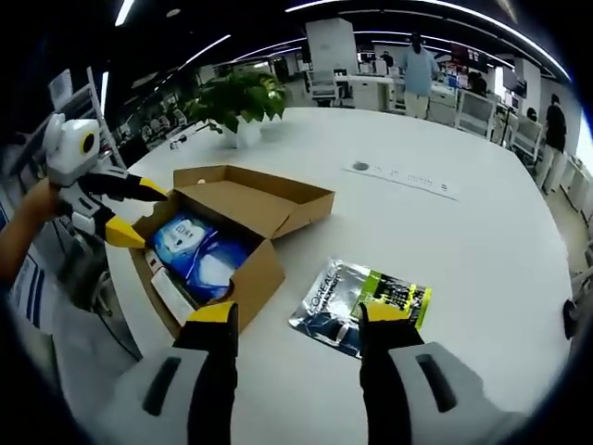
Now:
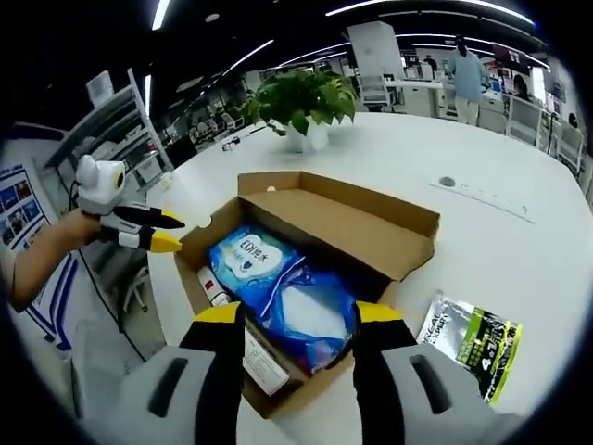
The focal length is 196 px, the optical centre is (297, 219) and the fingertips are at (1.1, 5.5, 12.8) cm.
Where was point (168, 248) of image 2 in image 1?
[123, 243]
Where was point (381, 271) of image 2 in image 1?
[259, 233]
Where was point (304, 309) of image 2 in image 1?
[214, 268]
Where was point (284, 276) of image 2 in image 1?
[202, 246]
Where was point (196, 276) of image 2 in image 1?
[144, 258]
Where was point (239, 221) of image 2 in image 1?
[176, 209]
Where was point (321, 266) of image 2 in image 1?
[229, 237]
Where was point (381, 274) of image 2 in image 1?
[259, 236]
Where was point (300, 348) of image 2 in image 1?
[207, 294]
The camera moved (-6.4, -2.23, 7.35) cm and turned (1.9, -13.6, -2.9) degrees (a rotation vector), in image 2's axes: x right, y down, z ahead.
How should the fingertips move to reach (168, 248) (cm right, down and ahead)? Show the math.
Same point in image 1: (123, 243)
Lens distortion: too large to triangulate
Depth ≈ 22.1 cm
Right of the camera ≈ -17.5 cm
Down from the camera ≈ 4.0 cm
Offset = (right, down, depth) − fingertips = (-17.5, 4.0, 22.1) − (1.1, 5.5, 12.8) = (-18.6, -1.5, 9.3) cm
Would the fingertips close on that exact spot? no
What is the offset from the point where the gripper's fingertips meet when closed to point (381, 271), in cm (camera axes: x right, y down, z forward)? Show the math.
Same point in image 1: (259, 233)
Lens distortion: too large to triangulate
Depth ≈ 15.3 cm
Right of the camera ≈ 7.2 cm
Down from the camera ≈ 4.5 cm
Offset = (right, down, depth) − fingertips = (7.2, 4.5, 15.3) − (1.1, 5.5, 12.8) = (6.1, -1.0, 2.5) cm
Would the fingertips close on that exact spot? no
